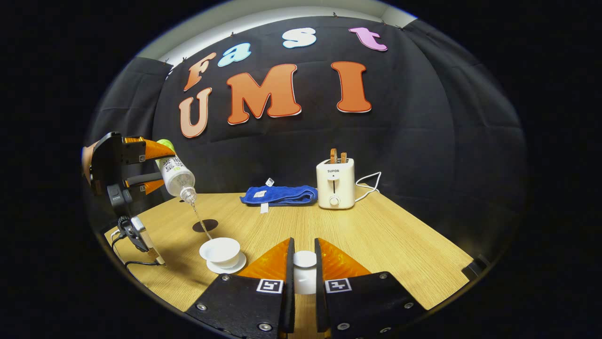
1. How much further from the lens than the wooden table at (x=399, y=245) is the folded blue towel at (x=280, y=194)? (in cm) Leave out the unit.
36.9
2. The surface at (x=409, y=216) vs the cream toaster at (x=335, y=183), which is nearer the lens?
surface at (x=409, y=216)
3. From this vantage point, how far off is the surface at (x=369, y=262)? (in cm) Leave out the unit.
20.7
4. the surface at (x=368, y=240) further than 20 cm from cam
yes
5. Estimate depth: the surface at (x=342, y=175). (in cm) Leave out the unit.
44.1
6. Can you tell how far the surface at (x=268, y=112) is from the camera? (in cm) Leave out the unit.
61.7
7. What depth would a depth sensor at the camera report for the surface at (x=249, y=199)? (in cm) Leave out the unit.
60.3
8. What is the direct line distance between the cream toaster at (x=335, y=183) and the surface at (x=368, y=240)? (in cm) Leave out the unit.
22.3
